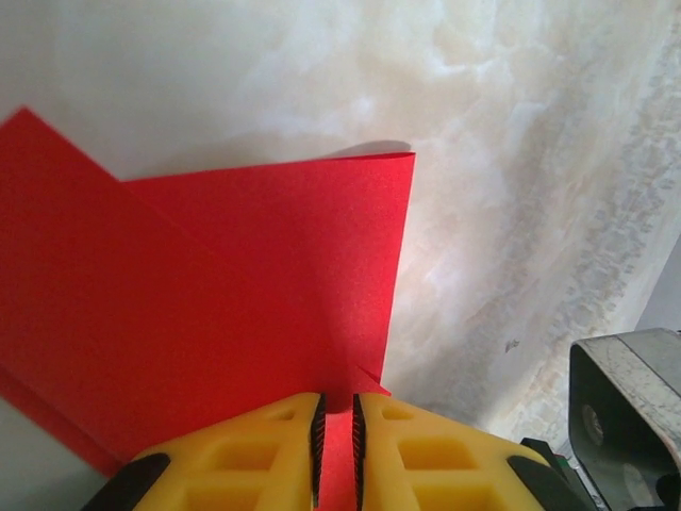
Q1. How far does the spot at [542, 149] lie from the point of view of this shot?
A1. 12.7 cm

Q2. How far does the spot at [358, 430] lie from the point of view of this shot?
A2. 9.1 cm

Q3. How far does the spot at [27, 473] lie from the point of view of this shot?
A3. 5.4 cm

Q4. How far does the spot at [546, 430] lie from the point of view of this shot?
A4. 33.2 cm

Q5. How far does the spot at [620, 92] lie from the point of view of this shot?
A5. 15.8 cm

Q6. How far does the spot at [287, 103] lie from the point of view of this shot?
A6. 6.0 cm

